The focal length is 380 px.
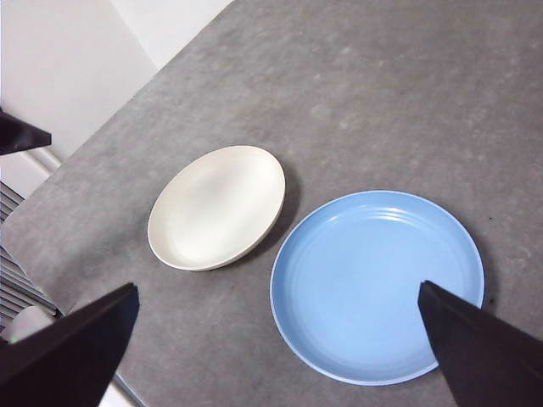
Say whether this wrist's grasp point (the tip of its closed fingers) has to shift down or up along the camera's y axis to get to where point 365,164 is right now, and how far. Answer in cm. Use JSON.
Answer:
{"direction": "up", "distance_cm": 7.8}

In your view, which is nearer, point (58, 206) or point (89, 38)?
point (58, 206)

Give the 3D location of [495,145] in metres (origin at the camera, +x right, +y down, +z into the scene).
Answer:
(0.241, -0.064, 0.429)

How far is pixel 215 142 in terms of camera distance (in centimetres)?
62.2

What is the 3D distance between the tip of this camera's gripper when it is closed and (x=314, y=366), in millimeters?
247

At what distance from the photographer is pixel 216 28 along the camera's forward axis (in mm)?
878

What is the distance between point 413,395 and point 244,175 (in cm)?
34.2

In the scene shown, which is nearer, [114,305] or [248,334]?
[114,305]

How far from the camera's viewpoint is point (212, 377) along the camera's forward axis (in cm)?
38.6

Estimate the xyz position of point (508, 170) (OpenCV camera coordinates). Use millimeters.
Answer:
(242, -34, 405)

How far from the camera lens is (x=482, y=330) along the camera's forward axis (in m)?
0.089

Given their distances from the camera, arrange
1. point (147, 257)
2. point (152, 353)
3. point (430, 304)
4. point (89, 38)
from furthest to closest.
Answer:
point (89, 38), point (147, 257), point (152, 353), point (430, 304)

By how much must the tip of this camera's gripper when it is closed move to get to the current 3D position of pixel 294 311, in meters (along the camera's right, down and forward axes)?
(0.016, 0.081, 0.263)

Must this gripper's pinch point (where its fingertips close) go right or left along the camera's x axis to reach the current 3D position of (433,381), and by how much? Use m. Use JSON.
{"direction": "right", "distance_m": 0.128}

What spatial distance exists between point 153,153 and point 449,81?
476mm

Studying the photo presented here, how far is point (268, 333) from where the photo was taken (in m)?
0.392

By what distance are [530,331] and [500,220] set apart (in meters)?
0.110

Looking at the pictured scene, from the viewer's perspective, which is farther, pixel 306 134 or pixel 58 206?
pixel 58 206

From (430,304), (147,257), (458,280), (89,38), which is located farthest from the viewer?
(89,38)

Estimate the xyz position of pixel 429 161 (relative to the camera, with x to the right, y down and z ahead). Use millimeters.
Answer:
(176, -48, 447)

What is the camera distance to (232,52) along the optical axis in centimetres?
78.1

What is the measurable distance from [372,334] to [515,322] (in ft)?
0.388

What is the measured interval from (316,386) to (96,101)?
1384mm

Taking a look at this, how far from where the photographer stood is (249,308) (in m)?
0.417

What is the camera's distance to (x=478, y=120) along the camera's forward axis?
0.457 meters

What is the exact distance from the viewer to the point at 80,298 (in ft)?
1.706

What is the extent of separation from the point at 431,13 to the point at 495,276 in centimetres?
45.9
